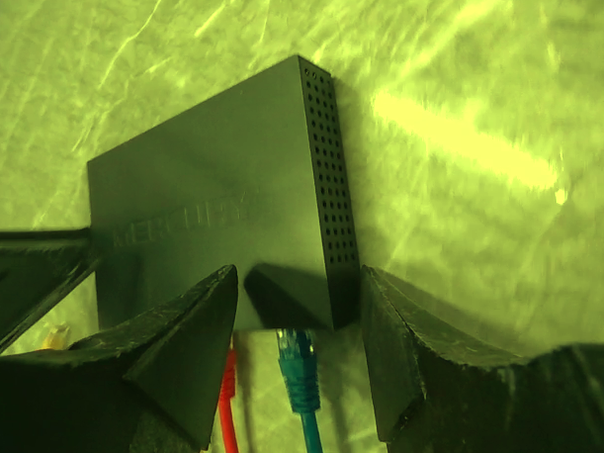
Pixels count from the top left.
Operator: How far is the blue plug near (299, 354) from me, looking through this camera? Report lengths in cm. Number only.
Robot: 14.9
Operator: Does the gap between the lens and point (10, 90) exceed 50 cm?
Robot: no
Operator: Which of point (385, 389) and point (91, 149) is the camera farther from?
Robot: point (91, 149)
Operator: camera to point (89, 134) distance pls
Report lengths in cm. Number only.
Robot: 28.1
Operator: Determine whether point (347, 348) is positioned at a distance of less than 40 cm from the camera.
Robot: yes
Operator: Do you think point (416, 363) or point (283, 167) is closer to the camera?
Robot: point (416, 363)
